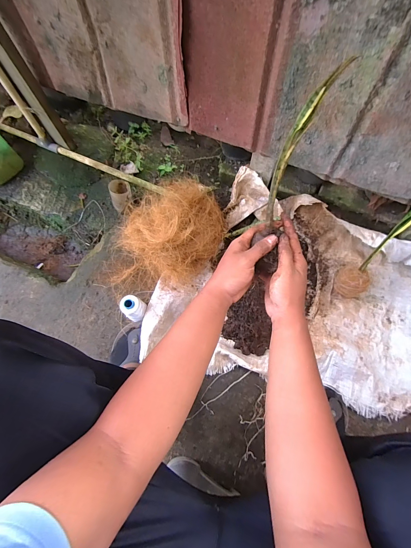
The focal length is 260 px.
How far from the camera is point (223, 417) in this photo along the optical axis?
676 millimetres

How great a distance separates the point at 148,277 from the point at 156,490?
1.636 feet

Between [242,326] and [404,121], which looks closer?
[404,121]

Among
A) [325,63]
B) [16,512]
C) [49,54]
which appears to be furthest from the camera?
[49,54]

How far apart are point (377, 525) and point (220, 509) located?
197mm

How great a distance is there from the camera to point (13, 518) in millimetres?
219

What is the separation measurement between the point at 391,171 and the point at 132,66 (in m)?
0.63

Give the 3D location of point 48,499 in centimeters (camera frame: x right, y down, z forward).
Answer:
(-14.0, 20.1, 24.2)

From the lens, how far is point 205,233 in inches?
27.73

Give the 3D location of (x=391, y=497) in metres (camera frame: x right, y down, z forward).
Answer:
(0.202, 0.242, 0.288)

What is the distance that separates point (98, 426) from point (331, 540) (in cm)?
26.8

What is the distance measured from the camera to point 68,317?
0.76m

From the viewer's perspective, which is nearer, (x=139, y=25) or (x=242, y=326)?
(x=139, y=25)

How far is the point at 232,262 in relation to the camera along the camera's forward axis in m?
0.40

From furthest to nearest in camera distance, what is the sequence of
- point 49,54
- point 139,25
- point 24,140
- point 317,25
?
point 24,140 > point 49,54 > point 139,25 > point 317,25

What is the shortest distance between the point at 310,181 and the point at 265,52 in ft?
1.48

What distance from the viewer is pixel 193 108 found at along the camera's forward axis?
0.61 metres

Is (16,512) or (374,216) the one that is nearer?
(16,512)

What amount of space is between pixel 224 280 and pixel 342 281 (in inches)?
18.58

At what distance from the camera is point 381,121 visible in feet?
1.56

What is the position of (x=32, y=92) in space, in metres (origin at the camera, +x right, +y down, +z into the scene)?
(-0.465, -0.490, 0.691)

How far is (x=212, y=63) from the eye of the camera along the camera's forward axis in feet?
1.70

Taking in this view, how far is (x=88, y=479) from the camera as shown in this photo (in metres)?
0.26
